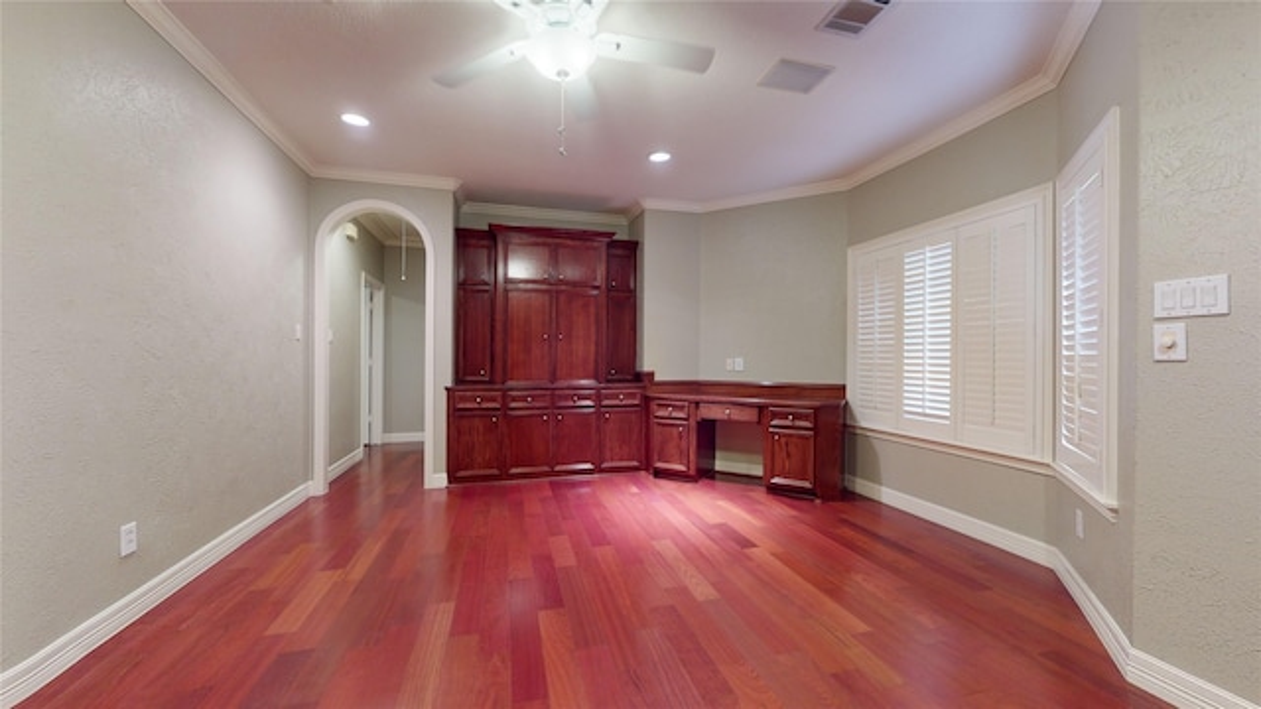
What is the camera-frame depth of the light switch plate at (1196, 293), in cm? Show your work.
Opposite edges: (1153, 298), (1229, 294)
True size parallel to the image plane ≈ 24.9 cm
Apparent size = sqrt((1229 - 1153)^2 + (298 - 294)^2) = 76 px
Focal length ≈ 480 px
Depth = focal length * true size / apparent size = 480 * 24.9 / 76 = 157.3 cm
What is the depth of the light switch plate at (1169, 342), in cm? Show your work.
Opposite edges: (1169, 322), (1169, 362)
True size parallel to the image plane ≈ 13.6 cm
Apparent size = 362 - 322 = 40 px
Depth = focal length * true size / apparent size = 480 * 13.6 / 40 = 163.2 cm
